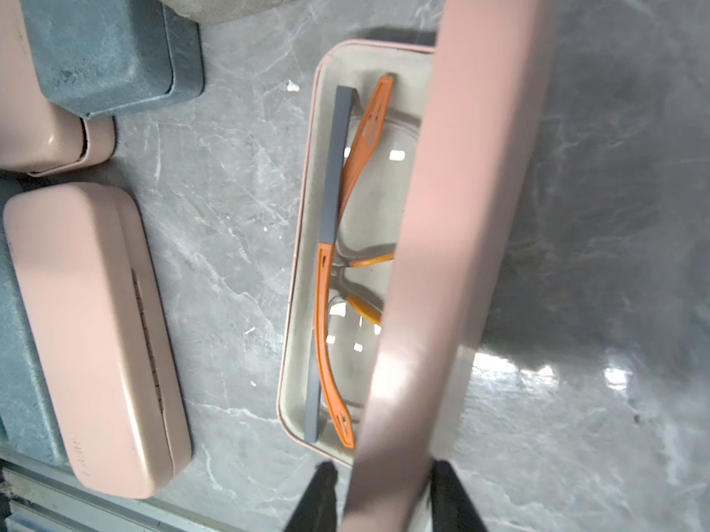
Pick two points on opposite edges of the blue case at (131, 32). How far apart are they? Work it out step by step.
True size: about 7.2 cm
Endpoints: (31, 45), (196, 25)
Size in the image = sqrt((196 - 31)^2 + (45 - 25)^2) = 166 px
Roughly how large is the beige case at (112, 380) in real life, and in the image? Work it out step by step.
True size: about 16.2 cm
Endpoints: (62, 184), (142, 498)
Size in the image = sqrt((142 - 62)^2 + (498 - 184)^2) = 324 px
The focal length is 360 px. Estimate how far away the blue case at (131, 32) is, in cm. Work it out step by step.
Distance from the camera = focal length * true size / size in the image = 360 * 7.2 / 166 = 15.6 cm
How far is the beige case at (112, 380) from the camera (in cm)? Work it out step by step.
Distance from the camera = focal length * true size / size in the image = 360 * 16.2 / 324 = 18.0 cm
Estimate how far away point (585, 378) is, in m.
0.135
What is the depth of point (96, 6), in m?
0.141
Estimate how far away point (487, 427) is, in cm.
15.2
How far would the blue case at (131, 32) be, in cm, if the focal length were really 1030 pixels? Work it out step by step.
Distance from the camera = focal length * true size / size in the image = 1030 * 7.2 / 166 = 44.7 cm
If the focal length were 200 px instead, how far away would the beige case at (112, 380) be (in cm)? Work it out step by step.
Distance from the camera = focal length * true size / size in the image = 200 * 16.2 / 324 = 10.0 cm
